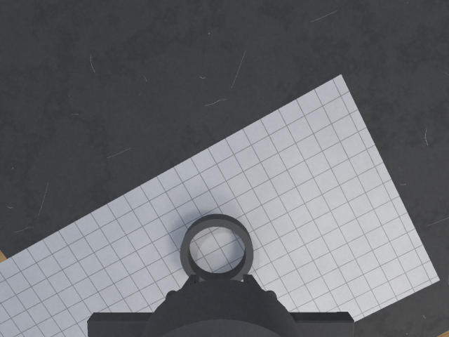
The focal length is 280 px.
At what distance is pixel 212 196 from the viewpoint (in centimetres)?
38.2

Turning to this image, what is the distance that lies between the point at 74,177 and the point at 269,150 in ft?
0.861

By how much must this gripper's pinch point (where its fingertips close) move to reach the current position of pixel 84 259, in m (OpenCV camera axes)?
(-0.193, 0.068, 0.242)

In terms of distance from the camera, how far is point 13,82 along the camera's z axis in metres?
0.363

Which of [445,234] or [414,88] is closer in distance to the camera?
[414,88]

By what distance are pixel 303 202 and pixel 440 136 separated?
19.8 centimetres

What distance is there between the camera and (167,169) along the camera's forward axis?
1.239 ft

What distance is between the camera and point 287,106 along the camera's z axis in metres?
0.367

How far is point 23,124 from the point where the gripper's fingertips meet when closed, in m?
0.359

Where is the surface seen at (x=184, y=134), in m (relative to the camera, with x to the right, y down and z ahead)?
(-0.052, -0.045, 0.372)

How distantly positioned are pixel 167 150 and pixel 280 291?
25.2 centimetres

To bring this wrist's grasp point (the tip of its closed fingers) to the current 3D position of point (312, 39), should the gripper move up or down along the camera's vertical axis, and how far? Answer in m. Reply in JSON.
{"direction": "up", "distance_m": 0.220}

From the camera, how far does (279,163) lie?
1.235 feet

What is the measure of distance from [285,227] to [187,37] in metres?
0.279

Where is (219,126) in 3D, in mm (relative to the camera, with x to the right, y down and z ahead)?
(-6, -54, 370)

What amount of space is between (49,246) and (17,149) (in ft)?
0.447

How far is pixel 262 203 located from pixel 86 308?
292 mm

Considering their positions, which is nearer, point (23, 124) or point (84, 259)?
point (23, 124)

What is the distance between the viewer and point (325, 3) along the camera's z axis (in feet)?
1.150

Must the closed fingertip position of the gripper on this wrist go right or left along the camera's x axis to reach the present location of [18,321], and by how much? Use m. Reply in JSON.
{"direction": "left", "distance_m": 0.293}

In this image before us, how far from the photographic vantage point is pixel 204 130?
371mm

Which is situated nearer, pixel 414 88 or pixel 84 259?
pixel 414 88

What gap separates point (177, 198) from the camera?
38.3 cm

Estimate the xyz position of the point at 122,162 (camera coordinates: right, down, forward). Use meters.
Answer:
(-0.135, -0.008, 0.377)

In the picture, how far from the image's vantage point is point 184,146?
37.4 cm
